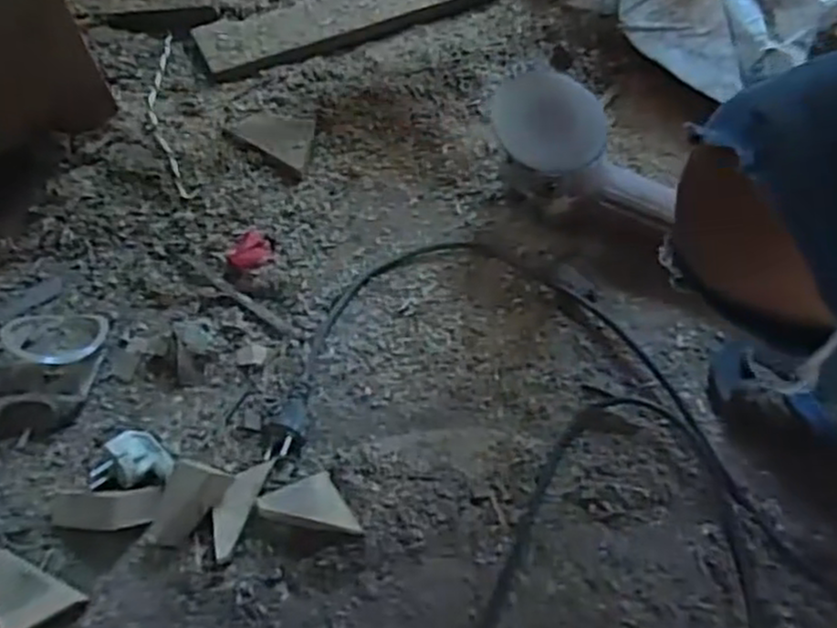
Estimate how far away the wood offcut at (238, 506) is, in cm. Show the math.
Edge pixels: (265, 459), (215, 564)
True size: about 8.3 cm
Size in pixels = sqrt((265 - 215)^2 + (564 - 459)^2) = 116 px
Focal length: about 720 px
Depth = focal length * true size / size in pixels = 720 * 8.3 / 116 = 51.5 cm
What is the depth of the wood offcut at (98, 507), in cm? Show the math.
Edge pixels: (49, 515), (157, 508)
True size: about 7.7 cm
Size in pixels = sqrt((157 - 49)^2 + (515 - 508)^2) = 108 px
Depth = focal length * true size / size in pixels = 720 * 7.7 / 108 = 51.3 cm
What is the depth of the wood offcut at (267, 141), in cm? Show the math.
Edge pixels: (227, 132), (316, 132)
True size: about 8.4 cm
Size in pixels = 316 - 227 = 89 px
Depth = focal length * true size / size in pixels = 720 * 8.4 / 89 = 68.0 cm
